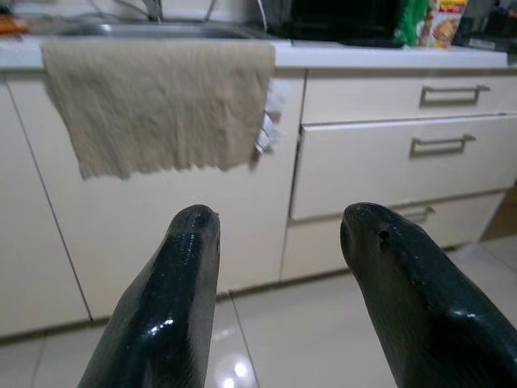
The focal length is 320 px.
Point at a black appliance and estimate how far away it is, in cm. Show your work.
Pixel: (368, 22)
Endpoints: (268, 22), (397, 22)
Apparent span = 397 - 268 = 129 px
Physical span ~ 34.1 cm
Distance = focal length * physical span / apparent span = 320 * 34.1 / 129 = 84.6 cm
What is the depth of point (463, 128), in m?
0.87
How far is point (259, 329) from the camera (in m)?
0.97
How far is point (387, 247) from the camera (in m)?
0.07
